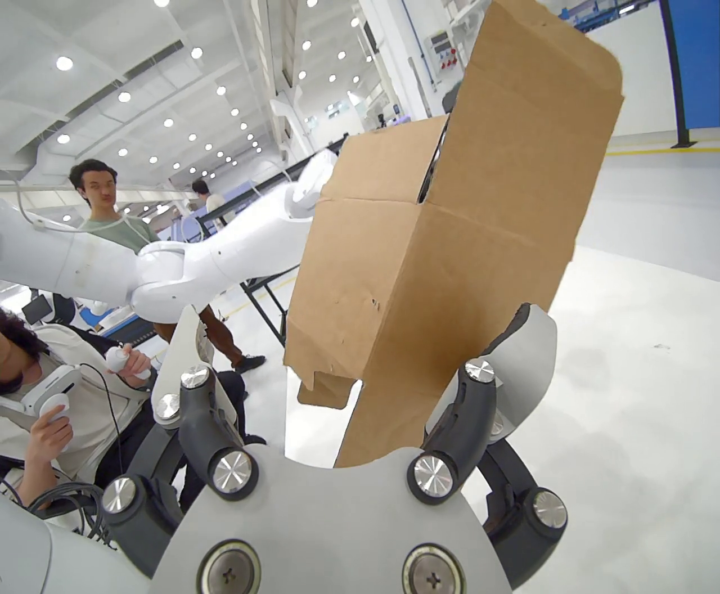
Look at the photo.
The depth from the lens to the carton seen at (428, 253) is 0.11 meters.
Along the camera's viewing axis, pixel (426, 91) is 3.21 meters out.
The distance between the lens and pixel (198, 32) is 3.34 meters.
